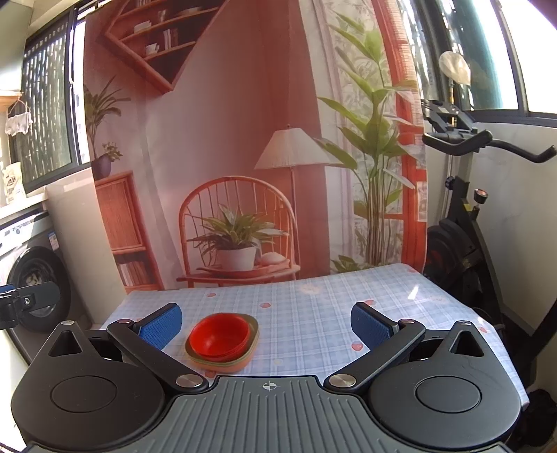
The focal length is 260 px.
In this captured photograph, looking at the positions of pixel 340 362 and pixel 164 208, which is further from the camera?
pixel 164 208

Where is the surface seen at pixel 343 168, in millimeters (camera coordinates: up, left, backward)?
(245, -249, -802)

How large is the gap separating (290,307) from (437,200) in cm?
99.9

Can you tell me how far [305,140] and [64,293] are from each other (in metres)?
1.534

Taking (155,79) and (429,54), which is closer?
(155,79)

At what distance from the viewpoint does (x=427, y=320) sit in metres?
0.491

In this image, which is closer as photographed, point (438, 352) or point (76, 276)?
point (438, 352)

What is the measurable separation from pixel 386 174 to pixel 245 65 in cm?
59.0

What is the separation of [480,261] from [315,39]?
916 millimetres

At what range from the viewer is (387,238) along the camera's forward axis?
880 millimetres

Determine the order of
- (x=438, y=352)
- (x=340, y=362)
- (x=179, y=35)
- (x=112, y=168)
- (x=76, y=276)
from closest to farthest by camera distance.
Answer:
(x=438, y=352) → (x=340, y=362) → (x=179, y=35) → (x=112, y=168) → (x=76, y=276)

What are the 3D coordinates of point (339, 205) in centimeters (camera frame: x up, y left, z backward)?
(12.7, -24.6, -84.9)

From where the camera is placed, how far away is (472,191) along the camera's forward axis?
2.436ft

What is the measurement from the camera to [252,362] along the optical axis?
18.93 inches

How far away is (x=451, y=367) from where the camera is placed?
52mm

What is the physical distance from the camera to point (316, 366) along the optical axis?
447 millimetres

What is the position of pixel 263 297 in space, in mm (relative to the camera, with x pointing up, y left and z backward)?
(-150, 9, -709)

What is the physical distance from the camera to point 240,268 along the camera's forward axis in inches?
36.83

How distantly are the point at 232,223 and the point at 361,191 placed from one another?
0.454 metres

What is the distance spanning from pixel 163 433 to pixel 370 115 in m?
0.905

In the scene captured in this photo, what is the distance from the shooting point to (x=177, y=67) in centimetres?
68.1

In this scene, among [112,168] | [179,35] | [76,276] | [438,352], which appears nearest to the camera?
[438,352]

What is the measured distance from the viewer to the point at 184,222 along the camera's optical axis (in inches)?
34.60
